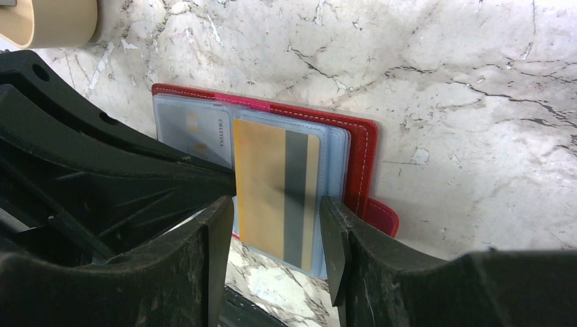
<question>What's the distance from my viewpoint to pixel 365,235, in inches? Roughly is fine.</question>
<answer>4</answer>
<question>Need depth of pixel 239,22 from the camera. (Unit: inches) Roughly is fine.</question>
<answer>6</answer>
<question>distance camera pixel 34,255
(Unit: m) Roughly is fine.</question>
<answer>0.13</answer>
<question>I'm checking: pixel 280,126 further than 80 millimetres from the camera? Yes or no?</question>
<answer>yes</answer>
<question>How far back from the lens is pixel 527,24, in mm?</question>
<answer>98</answer>
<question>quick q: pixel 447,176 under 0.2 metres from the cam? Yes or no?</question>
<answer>yes</answer>
